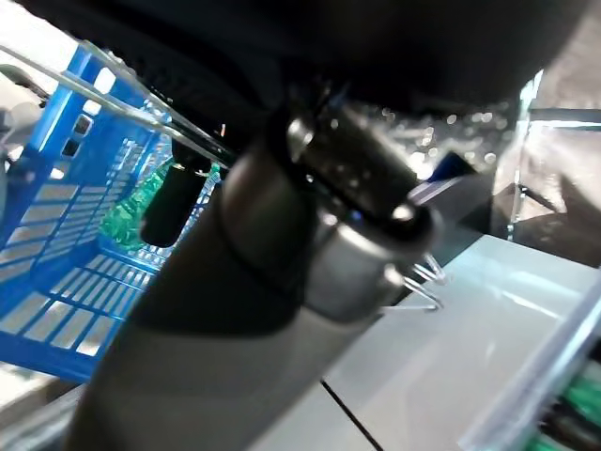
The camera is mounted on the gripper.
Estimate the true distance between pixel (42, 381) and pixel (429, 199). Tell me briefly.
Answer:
The distance is about 90.7 centimeters.
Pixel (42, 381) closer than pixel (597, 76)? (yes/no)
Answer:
yes
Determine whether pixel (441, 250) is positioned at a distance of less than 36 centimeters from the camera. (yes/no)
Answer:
no
